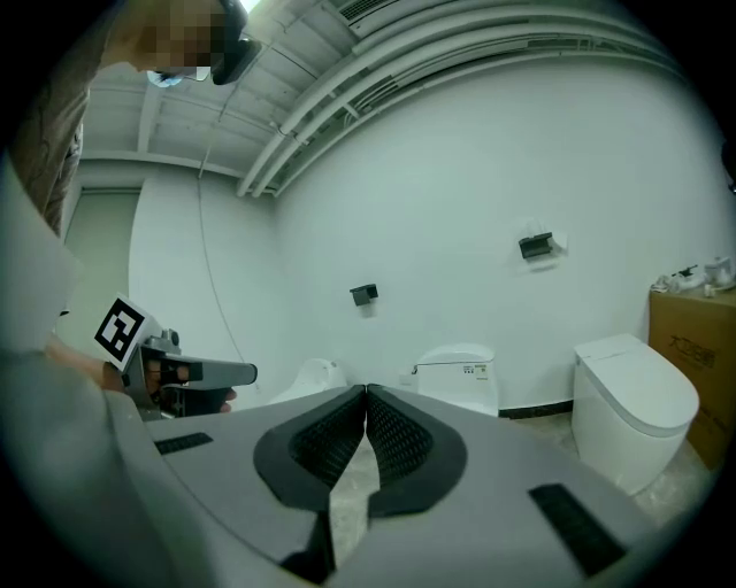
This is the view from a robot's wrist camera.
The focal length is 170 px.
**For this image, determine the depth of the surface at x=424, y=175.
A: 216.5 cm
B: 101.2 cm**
B

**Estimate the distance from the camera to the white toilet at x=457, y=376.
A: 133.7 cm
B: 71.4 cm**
B

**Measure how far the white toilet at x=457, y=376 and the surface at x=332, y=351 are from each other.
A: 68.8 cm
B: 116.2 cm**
B

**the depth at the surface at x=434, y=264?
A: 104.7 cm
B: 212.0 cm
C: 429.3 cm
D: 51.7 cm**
A

